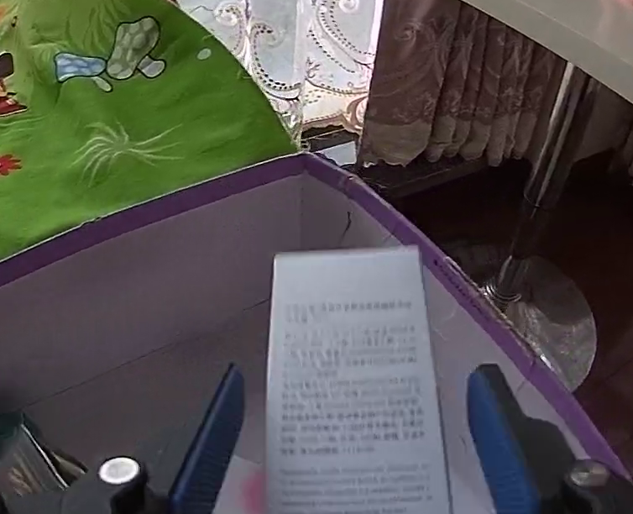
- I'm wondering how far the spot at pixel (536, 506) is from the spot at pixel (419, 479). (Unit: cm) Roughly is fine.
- I get 2cm.
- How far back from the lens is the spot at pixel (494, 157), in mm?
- Maybe 1125mm.
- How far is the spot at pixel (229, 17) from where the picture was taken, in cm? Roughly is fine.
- It's roughly 78cm from the lens.
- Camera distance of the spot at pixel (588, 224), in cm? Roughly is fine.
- The camera is 125cm from the spot at pixel (588, 224).
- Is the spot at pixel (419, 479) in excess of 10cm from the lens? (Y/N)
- N
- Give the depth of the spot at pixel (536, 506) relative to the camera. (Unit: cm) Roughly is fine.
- About 7cm.
